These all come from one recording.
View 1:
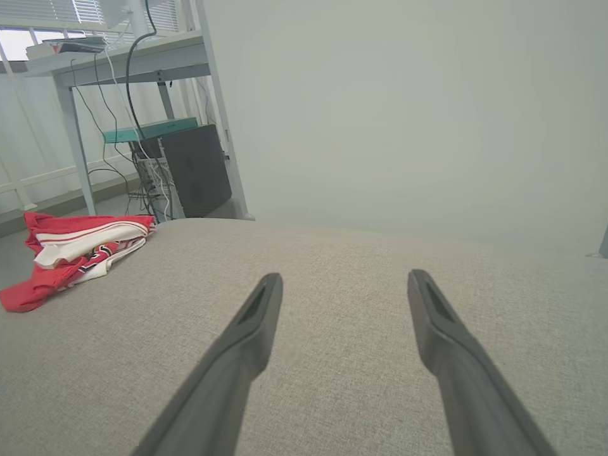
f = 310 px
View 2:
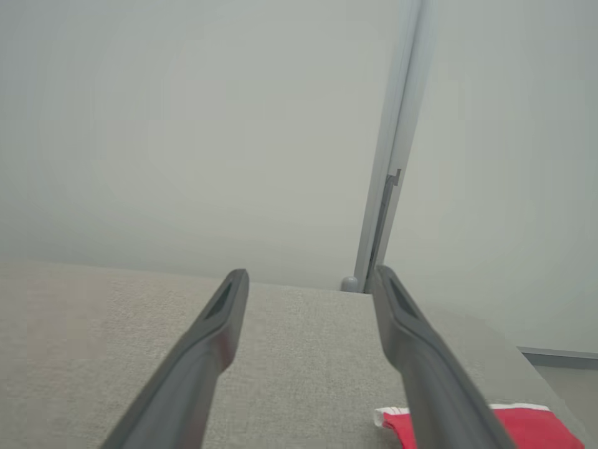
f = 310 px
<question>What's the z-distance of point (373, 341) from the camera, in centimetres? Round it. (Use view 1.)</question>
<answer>27</answer>
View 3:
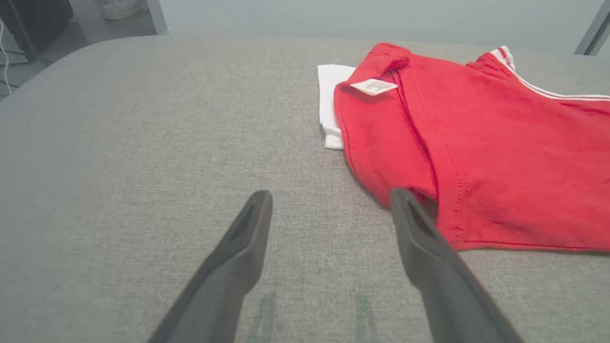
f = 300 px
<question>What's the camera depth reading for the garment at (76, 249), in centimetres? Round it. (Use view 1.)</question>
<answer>49</answer>
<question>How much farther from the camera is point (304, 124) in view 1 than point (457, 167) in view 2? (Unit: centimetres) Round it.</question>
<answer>20</answer>
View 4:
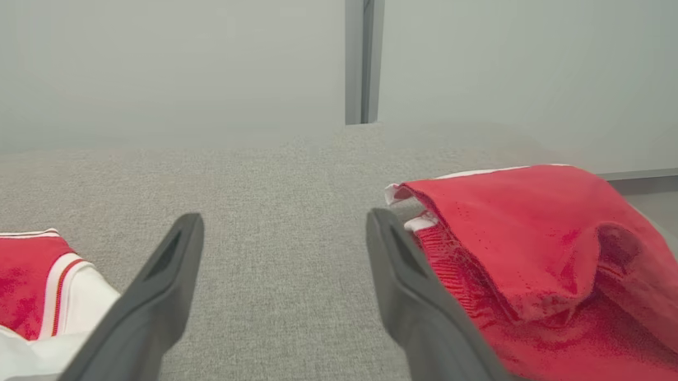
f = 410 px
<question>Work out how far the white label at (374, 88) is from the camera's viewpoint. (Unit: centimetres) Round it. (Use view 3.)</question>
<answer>24</answer>
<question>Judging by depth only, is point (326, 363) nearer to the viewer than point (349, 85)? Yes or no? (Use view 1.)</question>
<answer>yes</answer>
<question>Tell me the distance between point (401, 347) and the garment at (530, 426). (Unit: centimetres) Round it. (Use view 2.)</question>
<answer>23</answer>
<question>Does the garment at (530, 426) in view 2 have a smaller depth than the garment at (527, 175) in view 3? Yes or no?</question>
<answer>no</answer>
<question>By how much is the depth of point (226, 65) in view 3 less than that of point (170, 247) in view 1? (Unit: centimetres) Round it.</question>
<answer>23</answer>
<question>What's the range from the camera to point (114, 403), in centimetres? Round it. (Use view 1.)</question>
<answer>27</answer>
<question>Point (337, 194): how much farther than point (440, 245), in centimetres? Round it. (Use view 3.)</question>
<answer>12</answer>
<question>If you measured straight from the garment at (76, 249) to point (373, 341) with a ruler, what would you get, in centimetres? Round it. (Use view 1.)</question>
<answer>45</answer>
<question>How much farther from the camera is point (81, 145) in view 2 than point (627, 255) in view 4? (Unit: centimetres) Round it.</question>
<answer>48</answer>
